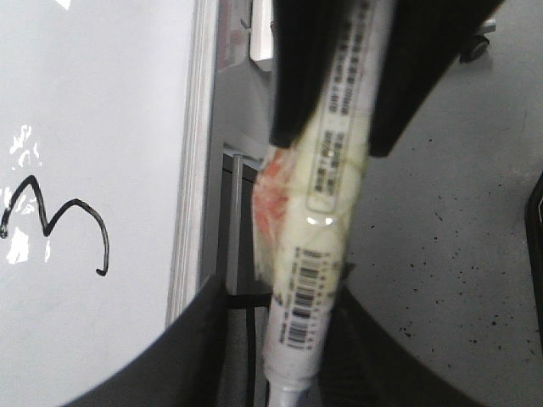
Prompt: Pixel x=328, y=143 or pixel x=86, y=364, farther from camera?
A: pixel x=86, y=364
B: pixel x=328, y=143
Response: A

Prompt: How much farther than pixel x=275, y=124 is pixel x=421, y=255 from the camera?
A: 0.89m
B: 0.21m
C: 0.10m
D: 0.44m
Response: A

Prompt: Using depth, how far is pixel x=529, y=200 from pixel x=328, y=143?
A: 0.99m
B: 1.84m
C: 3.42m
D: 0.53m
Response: A

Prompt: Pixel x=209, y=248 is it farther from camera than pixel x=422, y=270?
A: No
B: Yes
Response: A

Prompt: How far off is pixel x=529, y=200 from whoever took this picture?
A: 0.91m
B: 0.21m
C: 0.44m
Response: A

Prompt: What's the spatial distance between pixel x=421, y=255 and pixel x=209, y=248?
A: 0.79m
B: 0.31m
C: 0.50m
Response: A

